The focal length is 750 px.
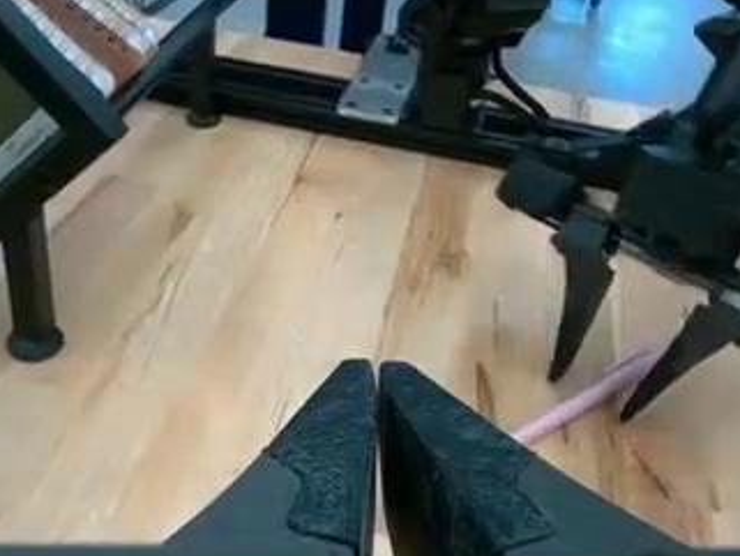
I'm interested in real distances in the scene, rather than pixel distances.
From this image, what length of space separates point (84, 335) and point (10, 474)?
0.304 feet

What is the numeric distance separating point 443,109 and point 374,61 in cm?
12.2

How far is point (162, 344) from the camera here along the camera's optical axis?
398 mm

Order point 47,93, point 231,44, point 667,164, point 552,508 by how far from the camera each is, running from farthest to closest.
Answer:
point 231,44 → point 667,164 → point 47,93 → point 552,508

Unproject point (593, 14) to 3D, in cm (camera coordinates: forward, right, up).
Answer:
(303.0, 88.6, 105.1)

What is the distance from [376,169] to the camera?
0.579 m

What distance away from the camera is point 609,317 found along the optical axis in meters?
0.471

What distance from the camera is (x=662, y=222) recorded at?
34.2 cm

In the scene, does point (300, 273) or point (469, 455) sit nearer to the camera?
point (469, 455)

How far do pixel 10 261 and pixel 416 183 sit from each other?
12.20 inches

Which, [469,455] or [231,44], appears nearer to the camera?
[469,455]

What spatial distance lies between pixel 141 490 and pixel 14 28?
7.90 inches

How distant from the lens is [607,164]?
0.591 meters

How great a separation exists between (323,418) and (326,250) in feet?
1.328

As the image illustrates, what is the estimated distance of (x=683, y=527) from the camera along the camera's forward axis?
35.4cm

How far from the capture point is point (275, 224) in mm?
503

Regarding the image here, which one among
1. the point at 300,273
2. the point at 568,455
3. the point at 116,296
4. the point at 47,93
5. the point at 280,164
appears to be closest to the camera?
the point at 47,93

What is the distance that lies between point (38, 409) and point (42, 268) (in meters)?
0.069

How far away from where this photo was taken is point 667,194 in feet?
1.113

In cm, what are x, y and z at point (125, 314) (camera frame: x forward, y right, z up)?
(41.2, -13.8, -2.1)

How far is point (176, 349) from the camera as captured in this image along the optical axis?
0.396 meters

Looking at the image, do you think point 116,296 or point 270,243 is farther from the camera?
point 270,243

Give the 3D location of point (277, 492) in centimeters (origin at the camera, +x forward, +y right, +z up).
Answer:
(6.6, -0.8, -1.9)
